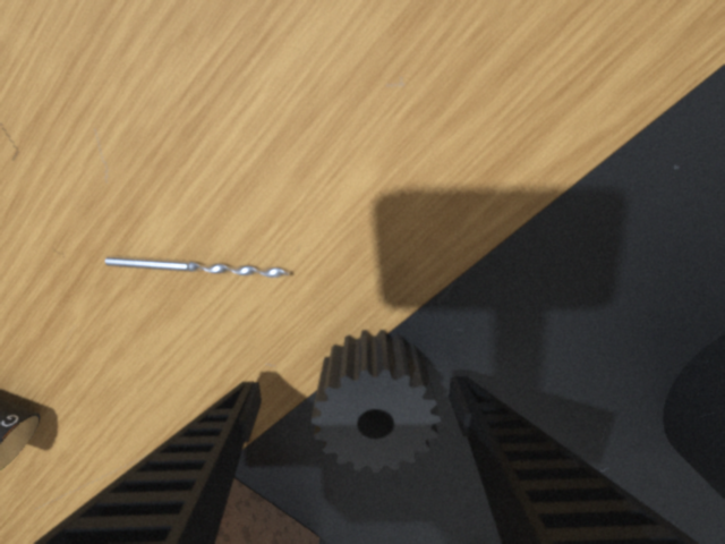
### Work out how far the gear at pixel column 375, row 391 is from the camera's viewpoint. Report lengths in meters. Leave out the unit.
0.100

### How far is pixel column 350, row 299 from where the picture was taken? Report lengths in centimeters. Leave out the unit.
11.6

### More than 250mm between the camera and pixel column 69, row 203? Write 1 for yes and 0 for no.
0

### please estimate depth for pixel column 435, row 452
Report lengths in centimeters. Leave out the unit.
13.7

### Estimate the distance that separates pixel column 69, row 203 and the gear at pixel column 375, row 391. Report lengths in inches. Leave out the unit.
4.1

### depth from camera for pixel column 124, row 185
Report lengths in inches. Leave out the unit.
4.1

